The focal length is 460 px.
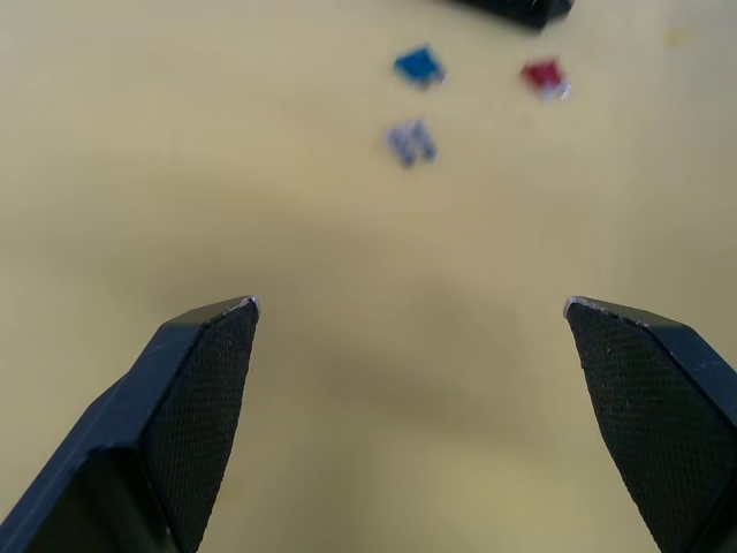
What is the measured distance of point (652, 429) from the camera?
0.072 metres

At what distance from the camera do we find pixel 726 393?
61 mm

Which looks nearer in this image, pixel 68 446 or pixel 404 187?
pixel 68 446

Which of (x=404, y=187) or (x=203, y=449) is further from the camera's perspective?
(x=404, y=187)

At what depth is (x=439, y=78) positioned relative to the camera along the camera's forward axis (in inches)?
8.29

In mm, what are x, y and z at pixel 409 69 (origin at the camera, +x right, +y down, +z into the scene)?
(20, -92, 207)

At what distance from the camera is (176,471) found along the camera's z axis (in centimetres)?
6.3

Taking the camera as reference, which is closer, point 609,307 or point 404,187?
point 609,307

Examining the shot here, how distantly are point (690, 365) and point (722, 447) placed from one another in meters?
0.012

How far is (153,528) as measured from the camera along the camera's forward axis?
0.199 ft

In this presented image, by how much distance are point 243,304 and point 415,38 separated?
0.184 meters

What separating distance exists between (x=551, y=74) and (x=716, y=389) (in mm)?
196

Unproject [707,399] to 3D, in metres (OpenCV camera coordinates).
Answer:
(0.046, 0.017, 0.061)

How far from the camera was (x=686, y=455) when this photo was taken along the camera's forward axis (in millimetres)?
64

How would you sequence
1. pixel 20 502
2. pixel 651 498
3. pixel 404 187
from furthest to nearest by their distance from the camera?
pixel 404 187 → pixel 651 498 → pixel 20 502

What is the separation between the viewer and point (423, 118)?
19.8 cm

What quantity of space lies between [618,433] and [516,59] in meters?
0.197

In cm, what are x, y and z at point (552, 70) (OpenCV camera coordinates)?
(9.0, -9.8, 21.9)

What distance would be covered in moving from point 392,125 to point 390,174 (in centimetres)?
2.8

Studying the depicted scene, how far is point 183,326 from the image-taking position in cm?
7.5

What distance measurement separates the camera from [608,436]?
87 mm

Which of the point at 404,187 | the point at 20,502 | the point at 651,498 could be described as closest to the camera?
the point at 20,502

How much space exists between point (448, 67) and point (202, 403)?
0.647ft
